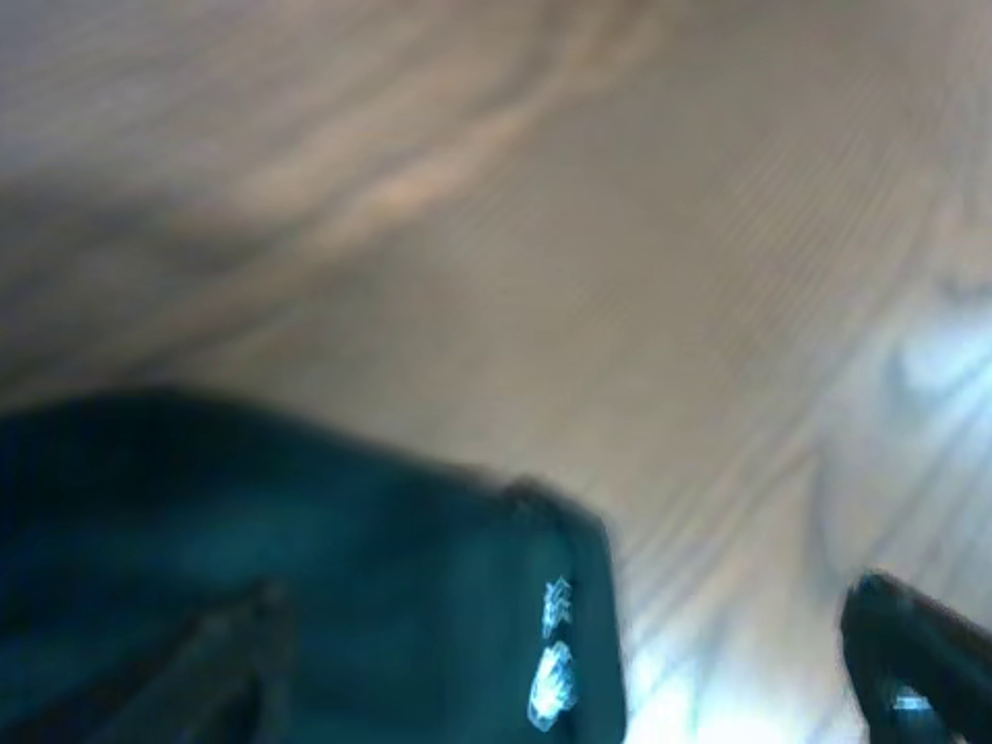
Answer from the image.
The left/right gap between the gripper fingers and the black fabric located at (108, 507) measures 127 millimeters left.
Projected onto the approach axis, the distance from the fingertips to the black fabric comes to 78 millimeters.
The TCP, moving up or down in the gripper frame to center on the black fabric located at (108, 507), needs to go 42 millimeters down.
